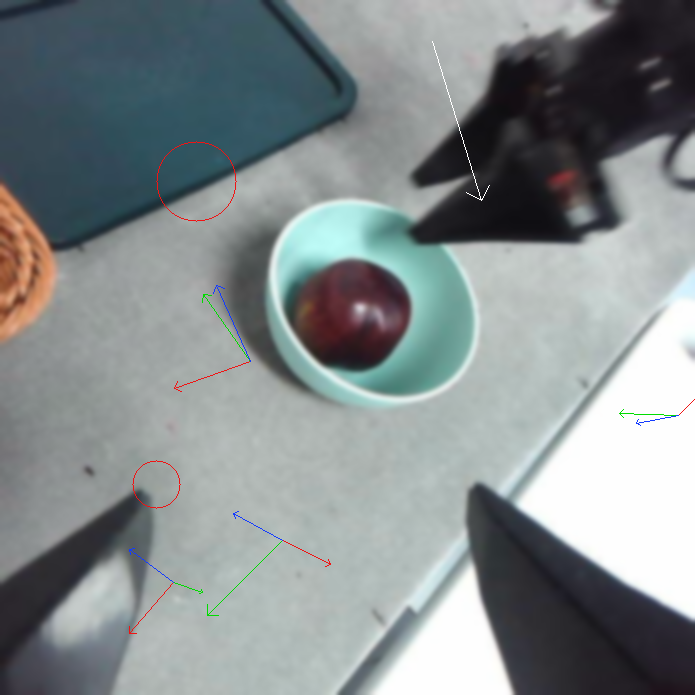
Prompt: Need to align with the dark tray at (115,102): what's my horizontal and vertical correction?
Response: left 12.0 centimeters, then up 7.1 centimeters

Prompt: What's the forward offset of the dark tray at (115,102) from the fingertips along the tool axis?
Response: 31.9 centimeters

